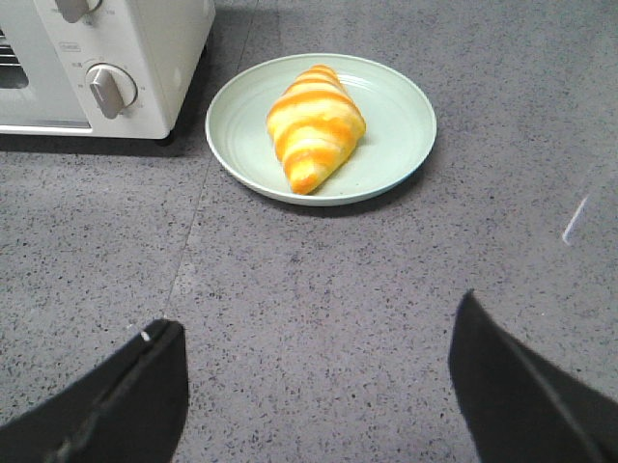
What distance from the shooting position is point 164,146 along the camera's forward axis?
42.8 cm

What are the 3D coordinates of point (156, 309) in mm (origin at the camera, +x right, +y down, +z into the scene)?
(-101, 60, 323)

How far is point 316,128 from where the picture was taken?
376mm

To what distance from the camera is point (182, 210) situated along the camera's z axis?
379 mm

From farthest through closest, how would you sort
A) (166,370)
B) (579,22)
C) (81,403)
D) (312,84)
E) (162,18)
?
(579,22) > (312,84) > (162,18) > (166,370) > (81,403)

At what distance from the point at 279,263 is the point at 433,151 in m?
0.18

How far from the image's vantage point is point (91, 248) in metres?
0.36

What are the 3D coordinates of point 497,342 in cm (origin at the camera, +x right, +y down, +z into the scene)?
(3.8, 2.4, 9.4)

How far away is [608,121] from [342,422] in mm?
373

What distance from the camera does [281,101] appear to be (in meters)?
0.40

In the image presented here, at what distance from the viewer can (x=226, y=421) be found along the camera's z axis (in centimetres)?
27.6

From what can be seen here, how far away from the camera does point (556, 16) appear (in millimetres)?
568

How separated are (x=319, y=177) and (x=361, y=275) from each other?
0.09 metres

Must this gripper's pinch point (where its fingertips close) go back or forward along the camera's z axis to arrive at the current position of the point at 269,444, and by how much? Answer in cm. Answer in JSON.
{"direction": "forward", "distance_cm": 15.1}

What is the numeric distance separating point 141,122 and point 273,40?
229mm

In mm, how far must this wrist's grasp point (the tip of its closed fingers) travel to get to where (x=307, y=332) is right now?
199

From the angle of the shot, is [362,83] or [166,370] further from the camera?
[362,83]

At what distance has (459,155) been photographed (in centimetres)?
41.7

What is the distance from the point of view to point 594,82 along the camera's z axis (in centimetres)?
48.2

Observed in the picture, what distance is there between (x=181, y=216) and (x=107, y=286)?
0.08m

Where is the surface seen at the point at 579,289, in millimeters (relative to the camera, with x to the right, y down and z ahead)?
(187, 48, 328)

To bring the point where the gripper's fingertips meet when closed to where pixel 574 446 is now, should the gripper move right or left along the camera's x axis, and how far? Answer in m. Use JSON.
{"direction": "right", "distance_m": 0.033}

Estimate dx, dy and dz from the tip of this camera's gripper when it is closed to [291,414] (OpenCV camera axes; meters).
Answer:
(-0.012, 0.081, 0.161)

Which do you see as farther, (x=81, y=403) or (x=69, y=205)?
(x=69, y=205)

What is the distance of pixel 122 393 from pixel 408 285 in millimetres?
271

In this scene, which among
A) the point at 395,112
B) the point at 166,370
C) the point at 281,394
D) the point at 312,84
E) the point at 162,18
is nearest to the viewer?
the point at 166,370

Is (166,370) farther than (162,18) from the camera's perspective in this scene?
No
